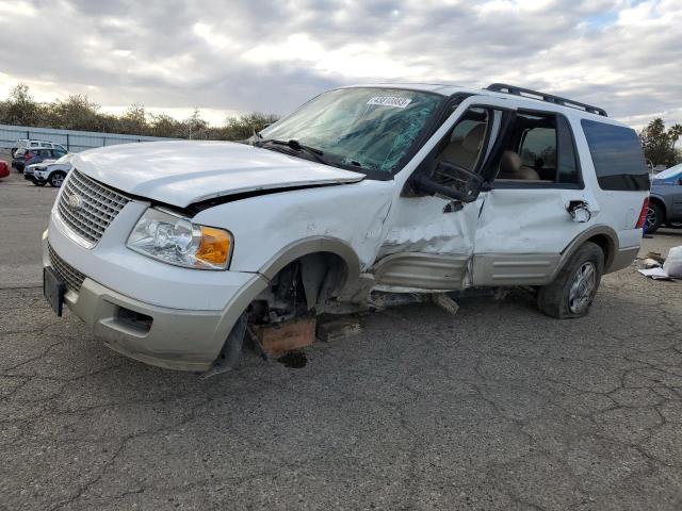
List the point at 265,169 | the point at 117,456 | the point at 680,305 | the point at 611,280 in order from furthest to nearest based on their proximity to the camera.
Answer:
1. the point at 611,280
2. the point at 680,305
3. the point at 265,169
4. the point at 117,456

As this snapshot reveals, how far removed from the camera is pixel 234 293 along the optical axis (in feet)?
8.60

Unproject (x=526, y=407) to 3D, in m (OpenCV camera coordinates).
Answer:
(1.16, 0.95, 3.31)

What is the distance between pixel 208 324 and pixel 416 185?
64.4 inches

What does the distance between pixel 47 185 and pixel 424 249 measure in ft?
62.0

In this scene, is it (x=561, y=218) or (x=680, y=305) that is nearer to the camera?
(x=561, y=218)

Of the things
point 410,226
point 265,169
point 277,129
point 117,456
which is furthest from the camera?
point 277,129

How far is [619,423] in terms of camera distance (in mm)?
3221

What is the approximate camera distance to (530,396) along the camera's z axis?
136 inches

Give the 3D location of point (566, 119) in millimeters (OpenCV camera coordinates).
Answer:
(2034, -1226, 4785)

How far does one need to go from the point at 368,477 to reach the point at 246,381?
43.0 inches

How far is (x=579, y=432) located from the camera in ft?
10.1

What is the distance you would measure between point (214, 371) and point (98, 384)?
0.65m

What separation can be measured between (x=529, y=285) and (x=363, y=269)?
81.3 inches

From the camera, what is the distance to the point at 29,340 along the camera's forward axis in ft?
11.6

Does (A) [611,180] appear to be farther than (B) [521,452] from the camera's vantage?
Yes

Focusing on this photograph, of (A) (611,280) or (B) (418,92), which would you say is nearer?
(B) (418,92)

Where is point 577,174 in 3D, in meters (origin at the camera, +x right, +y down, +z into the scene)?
(2.12, -0.73, 4.76)

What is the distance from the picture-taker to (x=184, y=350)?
262 centimetres

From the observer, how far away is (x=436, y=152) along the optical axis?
3.60 m

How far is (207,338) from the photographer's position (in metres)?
2.61

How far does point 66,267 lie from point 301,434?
156 cm

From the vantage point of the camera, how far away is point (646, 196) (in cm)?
554
